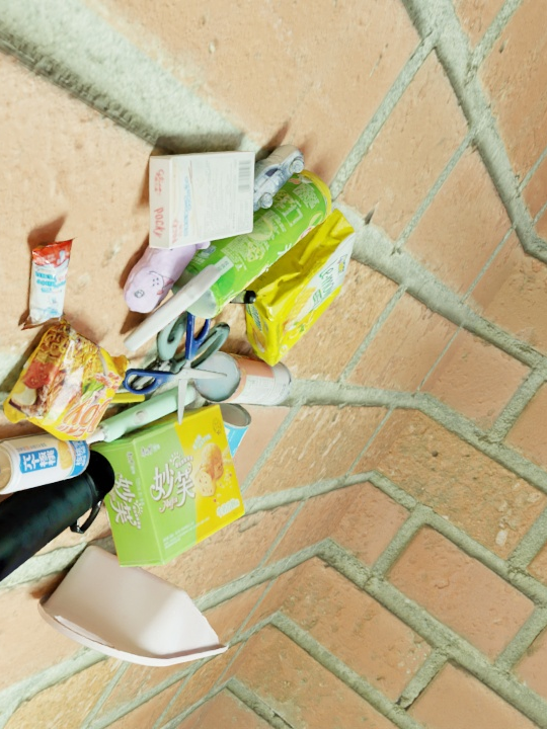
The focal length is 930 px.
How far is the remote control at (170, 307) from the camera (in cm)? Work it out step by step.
Edge pixels: (125, 348), (227, 262)
Physical size parallel to the image plane ≈ 14.0 cm
Size in the image = √((227 - 125)² + (348 - 262)²) = 133 px
Distance = focal length × physical size / size in the image = 930 × 14.0 / 133 = 97.9 cm
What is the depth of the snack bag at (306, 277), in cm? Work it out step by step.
Edge pixels: (353, 228), (248, 341)
Physical size parallel to the image plane ≈ 20.3 cm
Size in the image = √((353 - 248)² + (341 - 228)²) = 154 px
Distance = focal length × physical size / size in the image = 930 × 20.3 / 154 = 122.6 cm
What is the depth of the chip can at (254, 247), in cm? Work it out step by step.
Edge pixels: (188, 308), (326, 187)
Physical size parallel to the image plane ≈ 20.8 cm
Size in the image = √((326 - 188)² + (308 - 187)²) = 184 px
Distance = focal length × physical size / size in the image = 930 × 20.8 / 184 = 105.1 cm
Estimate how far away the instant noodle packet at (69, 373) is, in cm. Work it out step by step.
Edge pixels: (70, 325), (11, 422)
Physical size parallel to the image plane ≈ 11.2 cm
Size in the image = √((70 - 11)² + (422 - 325)²) = 114 px
Distance = focal length × physical size / size in the image = 930 × 11.2 / 114 = 91.4 cm
